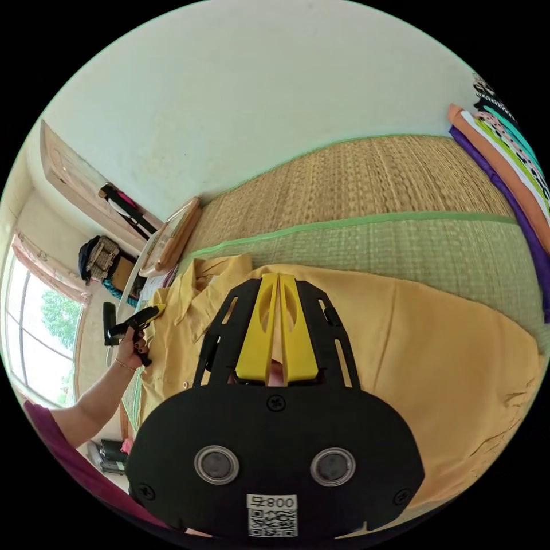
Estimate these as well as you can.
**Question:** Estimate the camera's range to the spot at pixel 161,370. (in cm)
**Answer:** 35.1

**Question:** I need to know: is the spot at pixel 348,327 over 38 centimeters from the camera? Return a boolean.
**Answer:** False

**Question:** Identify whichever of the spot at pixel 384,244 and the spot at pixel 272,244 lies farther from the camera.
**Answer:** spot at pixel 272,244

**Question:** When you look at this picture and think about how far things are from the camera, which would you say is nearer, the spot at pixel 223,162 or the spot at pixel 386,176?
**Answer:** spot at pixel 386,176

